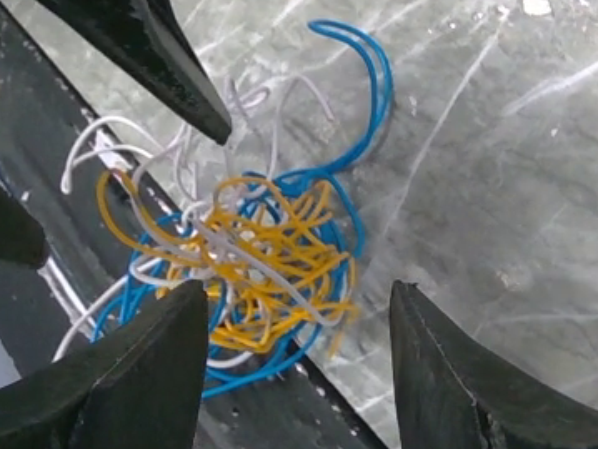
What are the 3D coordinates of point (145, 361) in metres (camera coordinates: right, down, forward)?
(-0.023, 0.021, 0.100)

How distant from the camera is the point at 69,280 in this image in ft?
0.979

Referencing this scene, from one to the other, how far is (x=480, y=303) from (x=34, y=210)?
8.83 inches

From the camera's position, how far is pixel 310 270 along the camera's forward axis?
0.210 metres

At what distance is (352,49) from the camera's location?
0.224 m

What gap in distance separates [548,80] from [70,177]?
216mm

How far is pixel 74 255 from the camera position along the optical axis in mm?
300

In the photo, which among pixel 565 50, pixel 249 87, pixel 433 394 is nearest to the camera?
pixel 433 394

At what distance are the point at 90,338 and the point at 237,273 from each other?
0.343 feet

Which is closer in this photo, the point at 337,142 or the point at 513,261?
the point at 513,261

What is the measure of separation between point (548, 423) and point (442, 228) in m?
0.132

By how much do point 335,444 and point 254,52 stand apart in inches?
5.71

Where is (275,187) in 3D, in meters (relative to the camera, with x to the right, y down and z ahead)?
(-0.008, -0.013, 0.229)

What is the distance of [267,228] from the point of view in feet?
0.691

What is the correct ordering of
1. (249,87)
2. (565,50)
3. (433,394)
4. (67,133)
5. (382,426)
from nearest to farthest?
(433,394) < (565,50) < (382,426) < (249,87) < (67,133)

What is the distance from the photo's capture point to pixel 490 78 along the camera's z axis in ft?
0.638

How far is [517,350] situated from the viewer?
0.185 m

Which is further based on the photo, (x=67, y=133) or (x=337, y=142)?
(x=67, y=133)

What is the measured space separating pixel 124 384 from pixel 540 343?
0.427 feet

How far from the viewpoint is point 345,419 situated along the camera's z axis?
0.215m

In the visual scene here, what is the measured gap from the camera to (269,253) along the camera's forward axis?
21.0cm

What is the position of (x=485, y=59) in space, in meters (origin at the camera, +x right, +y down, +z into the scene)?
(0.057, -0.050, 0.196)

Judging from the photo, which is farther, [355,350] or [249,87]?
[249,87]
